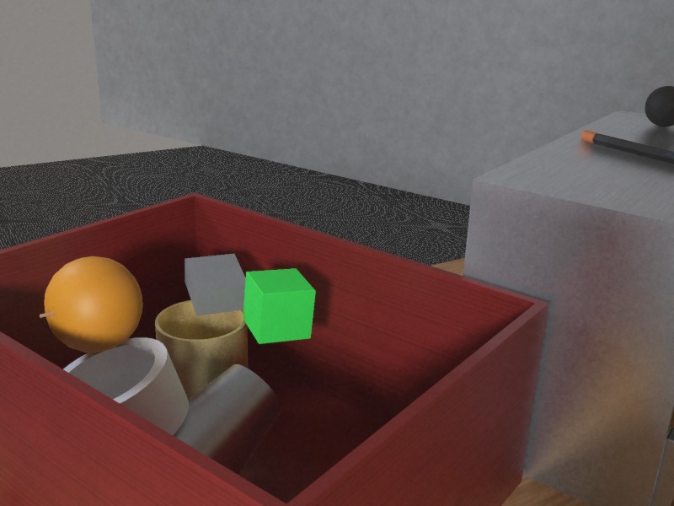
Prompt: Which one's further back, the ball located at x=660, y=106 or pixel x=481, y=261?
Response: ball located at x=660, y=106

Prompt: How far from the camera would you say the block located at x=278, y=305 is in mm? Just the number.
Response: 598

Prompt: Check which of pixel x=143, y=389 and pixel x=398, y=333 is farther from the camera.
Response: pixel x=398, y=333

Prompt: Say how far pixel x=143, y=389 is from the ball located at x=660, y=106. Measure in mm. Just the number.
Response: 590

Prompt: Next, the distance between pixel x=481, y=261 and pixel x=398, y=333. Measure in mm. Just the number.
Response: 107

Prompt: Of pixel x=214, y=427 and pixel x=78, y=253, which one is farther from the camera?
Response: pixel x=78, y=253

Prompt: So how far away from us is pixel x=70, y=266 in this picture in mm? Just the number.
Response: 548

